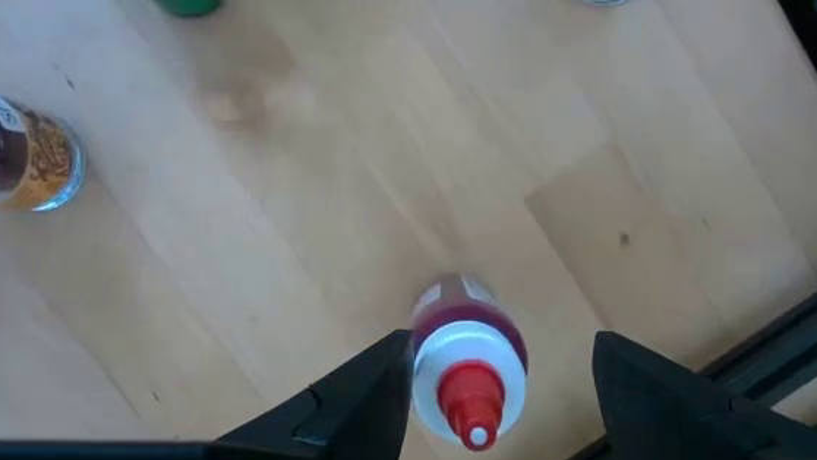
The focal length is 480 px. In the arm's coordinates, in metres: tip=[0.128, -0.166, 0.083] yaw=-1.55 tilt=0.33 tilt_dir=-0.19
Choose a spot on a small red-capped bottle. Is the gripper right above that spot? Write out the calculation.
Small red-capped bottle: at (467, 368)
Going straight down, the gripper lands at: (502, 351)
Offset right in the picture ≈ -0.008 m
Offset up in the picture ≈ -0.003 m
Picture right, in the arm's axes = (cos(yaw), sin(yaw)) = (cos(-1.55), sin(-1.55)) = (0.021, -1.000)
Picture up, in the arm's axes = (-sin(yaw), cos(yaw)) = (1.000, 0.021)
Move = offset right * picture right + offset up * picture up = -0.008 * (0.021, -1.000) + (-0.003) * (1.000, 0.021) = (-0.003, 0.008) m
New position = tip + move = (0.128, -0.166) + (-0.003, 0.008) = (0.125, -0.158) m
Distance to move = sqrt((-0.003)^2 + 0.008^2) = 0.009 m
Lined up (within 0.02 m)? 0.009 < 0.02, so yes
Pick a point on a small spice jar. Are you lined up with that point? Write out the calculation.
Small spice jar: at (22, 151)
Going straight down, the gripper lands at: (502, 351)
Offset right in the picture ≈ -0.156 m
Offset up in the picture ≈ 0.057 m
Picture right, in the arm's axes = (cos(yaw), sin(yaw)) = (cos(-1.55), sin(-1.55)) = (0.021, -1.000)
Picture up, in the arm's axes = (-sin(yaw), cos(yaw)) = (1.000, 0.021)
Move = offset right * picture right + offset up * picture up = -0.156 * (0.021, -1.000) + 0.057 * (1.000, 0.021) = (0.054, 0.157) m
New position = tip + move = (0.128, -0.166) + (0.054, 0.157) = (0.182, -0.009) m
Distance to move = sqrt(0.054^2 + 0.157^2) = 0.166 m
Lined up (within 0.02 m)? 0.166 >= 0.02, so no
